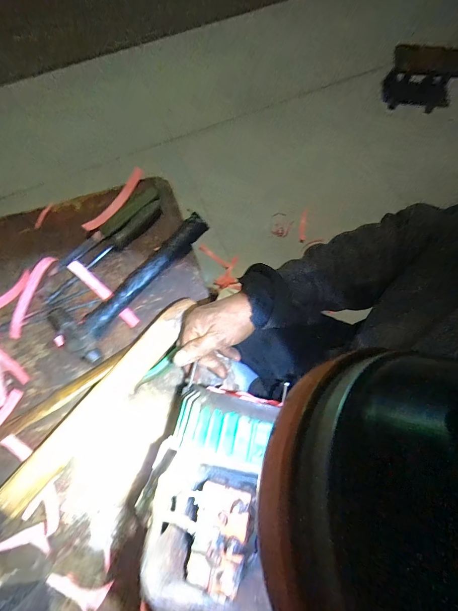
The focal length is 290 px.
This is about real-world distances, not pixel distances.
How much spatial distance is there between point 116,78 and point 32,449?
4.139ft

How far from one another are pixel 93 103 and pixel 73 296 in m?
1.064

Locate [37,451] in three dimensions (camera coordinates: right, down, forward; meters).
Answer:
(-0.274, 0.209, 0.410)

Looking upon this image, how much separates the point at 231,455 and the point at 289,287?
208 mm

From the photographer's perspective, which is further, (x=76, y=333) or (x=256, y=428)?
(x=76, y=333)

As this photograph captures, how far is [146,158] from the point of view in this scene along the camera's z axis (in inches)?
51.31

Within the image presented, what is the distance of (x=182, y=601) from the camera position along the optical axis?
0.703 ft

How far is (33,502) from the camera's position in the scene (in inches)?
15.54

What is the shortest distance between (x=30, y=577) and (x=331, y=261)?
1.899 feet

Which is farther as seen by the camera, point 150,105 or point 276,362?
point 150,105

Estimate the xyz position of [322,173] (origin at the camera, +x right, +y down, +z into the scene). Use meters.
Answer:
(0.321, -0.453, 0.985)

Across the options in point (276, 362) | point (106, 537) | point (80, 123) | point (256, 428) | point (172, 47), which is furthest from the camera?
point (80, 123)

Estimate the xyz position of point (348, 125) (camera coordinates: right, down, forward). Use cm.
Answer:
(30.5, -46.0, 73.0)

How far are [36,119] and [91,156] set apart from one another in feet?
0.757

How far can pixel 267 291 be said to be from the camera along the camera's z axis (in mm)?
366

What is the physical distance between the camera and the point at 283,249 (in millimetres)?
1178

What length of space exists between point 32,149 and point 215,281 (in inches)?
38.52

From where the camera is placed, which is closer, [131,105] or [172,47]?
[172,47]

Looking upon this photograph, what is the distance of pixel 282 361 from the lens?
609 mm

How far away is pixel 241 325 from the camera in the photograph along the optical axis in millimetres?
359

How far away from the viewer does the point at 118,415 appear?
43.5cm

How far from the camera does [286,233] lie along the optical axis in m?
1.159

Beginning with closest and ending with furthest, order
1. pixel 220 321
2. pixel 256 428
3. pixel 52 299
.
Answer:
1. pixel 256 428
2. pixel 220 321
3. pixel 52 299
